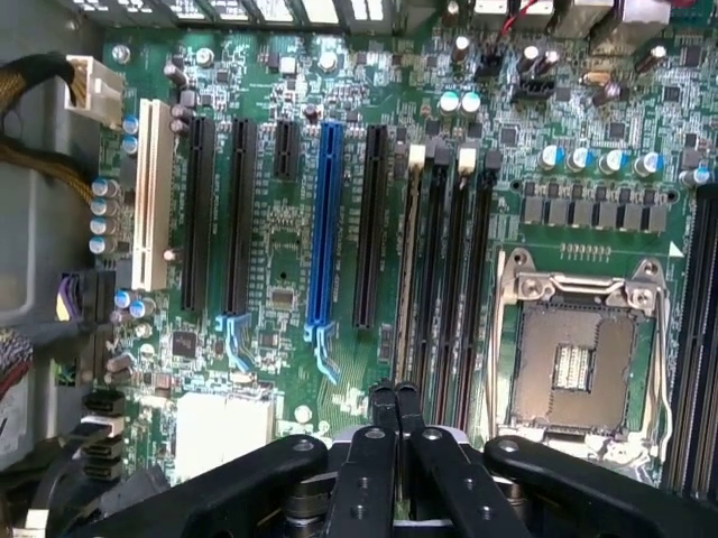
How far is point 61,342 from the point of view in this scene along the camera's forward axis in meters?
0.155

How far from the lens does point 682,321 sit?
0.191m

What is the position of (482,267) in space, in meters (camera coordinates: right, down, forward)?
(0.055, -0.003, 0.196)

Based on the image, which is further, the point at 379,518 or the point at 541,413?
the point at 541,413

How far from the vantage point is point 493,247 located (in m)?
0.198

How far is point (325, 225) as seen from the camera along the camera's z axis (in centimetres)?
19.7

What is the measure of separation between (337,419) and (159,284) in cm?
10.5

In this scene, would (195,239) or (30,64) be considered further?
(195,239)

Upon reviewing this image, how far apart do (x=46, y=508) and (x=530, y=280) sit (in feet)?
0.726

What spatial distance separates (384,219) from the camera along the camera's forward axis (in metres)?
0.202

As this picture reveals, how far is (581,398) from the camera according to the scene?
196 mm

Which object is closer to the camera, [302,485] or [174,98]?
[302,485]

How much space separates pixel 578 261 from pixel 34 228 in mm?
238

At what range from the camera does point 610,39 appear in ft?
0.576

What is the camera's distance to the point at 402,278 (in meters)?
0.201

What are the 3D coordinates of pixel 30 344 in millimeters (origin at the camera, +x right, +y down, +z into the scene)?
(-110, 24, 146)

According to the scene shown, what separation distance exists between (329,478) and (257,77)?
6.98 inches
